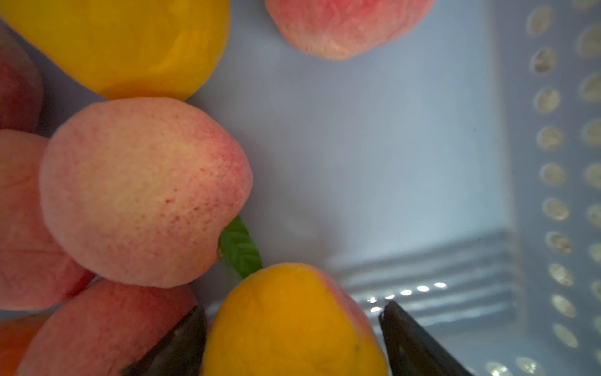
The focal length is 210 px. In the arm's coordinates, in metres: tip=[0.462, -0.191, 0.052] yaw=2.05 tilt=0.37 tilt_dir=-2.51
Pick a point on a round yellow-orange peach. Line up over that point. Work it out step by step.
Round yellow-orange peach: at (293, 325)
Where the gripper would land: (298, 275)
Gap right in the image ≈ 0.001 m
Gap up in the image ≈ 0.017 m (measured parallel to the ground, though from here the point appears below the landing spot)
Image right, in the arm's axes = (cos(yaw), sin(yaw)) = (cos(2.05), sin(2.05)) = (-0.461, 0.887)
Image up, in the arm's axes = (-sin(yaw), cos(yaw)) = (-0.887, -0.461)
Move = gap right × image right + gap up × image up = 0.001 × (-0.461, 0.887) + 0.017 × (-0.887, -0.461) = (-0.016, -0.007) m
Goal = tip + move = (0.462, -0.191) + (-0.016, -0.007) = (0.446, -0.198) m
Distance to move = √((-0.016)² + (-0.007)²) = 0.017 m
Lined up to begin with (within 0.02 m)? 0.017 < 0.02, so yes
